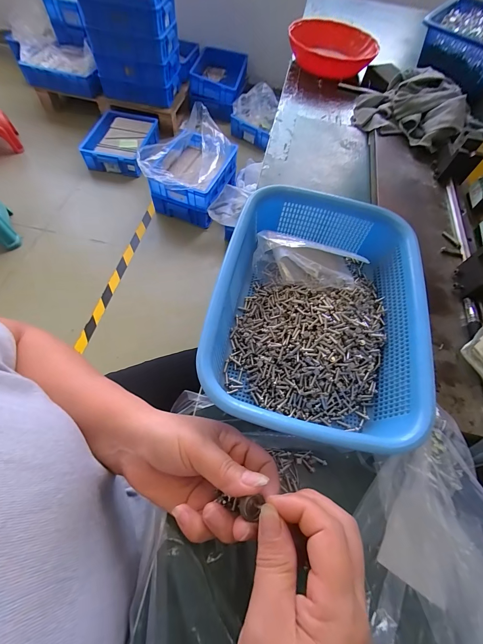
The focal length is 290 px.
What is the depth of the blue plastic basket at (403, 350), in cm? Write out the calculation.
Endpoints: (315, 191), (315, 441)
True size ≈ 27.4 cm
Size in the image = 441 - 191 = 250 px
Distance from the camera = focal length · true size / size in the image = 290 · 27.4 / 250 = 31.8 cm
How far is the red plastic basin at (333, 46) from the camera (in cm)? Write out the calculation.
Endpoints: (288, 30), (378, 53)
True size ≈ 22.0 cm
Size in the image = √((378 - 288)² + (53 - 30)²) = 93 px
Distance from the camera = focal length · true size / size in the image = 290 · 22.0 / 93 = 68.6 cm
